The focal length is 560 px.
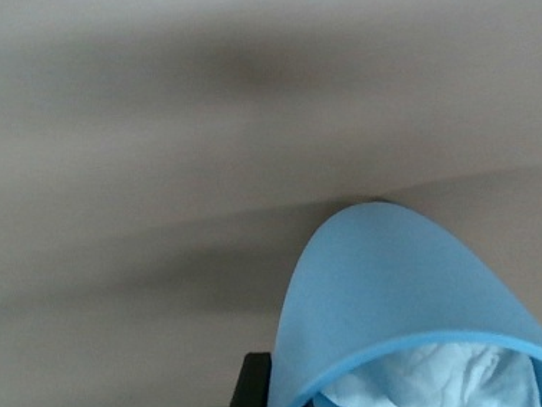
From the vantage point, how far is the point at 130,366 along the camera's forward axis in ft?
0.80

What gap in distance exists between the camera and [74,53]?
19.2 cm

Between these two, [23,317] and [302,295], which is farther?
[23,317]

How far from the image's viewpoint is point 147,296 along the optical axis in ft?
0.76

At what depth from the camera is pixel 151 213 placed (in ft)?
0.71

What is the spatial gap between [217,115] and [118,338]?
0.10 m

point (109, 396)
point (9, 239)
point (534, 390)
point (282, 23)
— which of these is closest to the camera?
point (534, 390)

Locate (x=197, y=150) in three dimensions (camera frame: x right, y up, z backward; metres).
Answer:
(-0.027, 0.020, -0.206)

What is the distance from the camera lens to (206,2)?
0.610 feet

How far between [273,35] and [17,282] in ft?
0.45

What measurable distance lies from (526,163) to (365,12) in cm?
8.7

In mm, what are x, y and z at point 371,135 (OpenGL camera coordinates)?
(38, 25, -205)

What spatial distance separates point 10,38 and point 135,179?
0.206ft

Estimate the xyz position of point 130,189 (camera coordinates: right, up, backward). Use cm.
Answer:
(-5.2, 0.6, -21.2)

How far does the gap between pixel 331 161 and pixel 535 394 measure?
10.3 centimetres

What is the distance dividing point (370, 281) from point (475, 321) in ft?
0.12

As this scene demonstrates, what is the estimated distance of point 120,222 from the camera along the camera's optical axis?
0.22 m

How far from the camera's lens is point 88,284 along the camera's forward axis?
0.23m

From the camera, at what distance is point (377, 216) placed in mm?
203

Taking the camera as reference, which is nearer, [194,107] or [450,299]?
[450,299]

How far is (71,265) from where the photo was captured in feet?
0.73

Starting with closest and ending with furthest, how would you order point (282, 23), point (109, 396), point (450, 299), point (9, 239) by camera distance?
point (450, 299)
point (282, 23)
point (9, 239)
point (109, 396)

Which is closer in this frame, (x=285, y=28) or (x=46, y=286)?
(x=285, y=28)
